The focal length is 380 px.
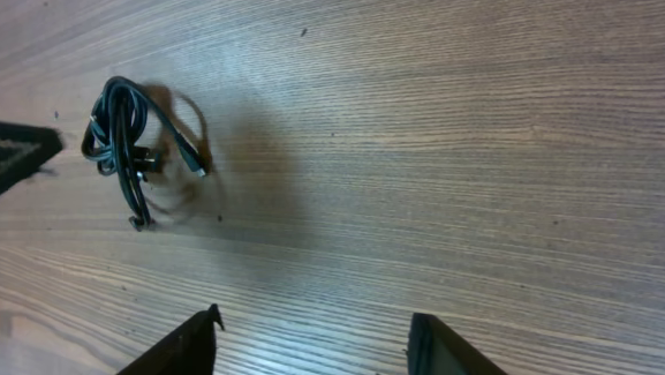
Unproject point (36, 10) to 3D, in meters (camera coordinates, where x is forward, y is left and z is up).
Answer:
(0.448, 0.367, 0.219)

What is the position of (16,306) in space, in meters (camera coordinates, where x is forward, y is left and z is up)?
(0.536, 0.476, -0.179)

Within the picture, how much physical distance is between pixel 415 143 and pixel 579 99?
0.100 m

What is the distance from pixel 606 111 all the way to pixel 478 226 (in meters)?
0.100

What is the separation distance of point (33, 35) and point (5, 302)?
0.404 meters

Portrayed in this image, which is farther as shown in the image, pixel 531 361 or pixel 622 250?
pixel 531 361

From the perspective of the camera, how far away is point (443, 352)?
0.075 metres

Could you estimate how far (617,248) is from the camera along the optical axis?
0.228 meters

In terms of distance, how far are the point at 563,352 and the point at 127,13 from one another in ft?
1.590

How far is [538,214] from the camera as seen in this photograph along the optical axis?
0.799 feet

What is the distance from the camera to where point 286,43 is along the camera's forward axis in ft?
1.010

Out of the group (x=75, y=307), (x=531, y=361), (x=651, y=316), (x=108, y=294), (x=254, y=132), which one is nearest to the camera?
(x=651, y=316)

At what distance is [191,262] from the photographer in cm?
37.5

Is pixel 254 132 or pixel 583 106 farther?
pixel 254 132

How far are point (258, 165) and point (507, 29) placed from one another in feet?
0.699

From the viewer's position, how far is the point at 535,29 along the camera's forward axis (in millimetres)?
236

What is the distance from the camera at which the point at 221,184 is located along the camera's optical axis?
34.9 centimetres

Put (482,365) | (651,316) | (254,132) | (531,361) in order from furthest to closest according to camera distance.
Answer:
(254,132), (531,361), (651,316), (482,365)

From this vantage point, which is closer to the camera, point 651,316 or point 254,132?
point 651,316

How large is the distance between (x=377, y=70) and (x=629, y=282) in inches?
8.23

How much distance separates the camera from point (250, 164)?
333 mm

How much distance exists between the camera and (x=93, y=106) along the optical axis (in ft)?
1.282

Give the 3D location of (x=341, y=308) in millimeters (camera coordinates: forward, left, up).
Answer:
(308, -7, -100)
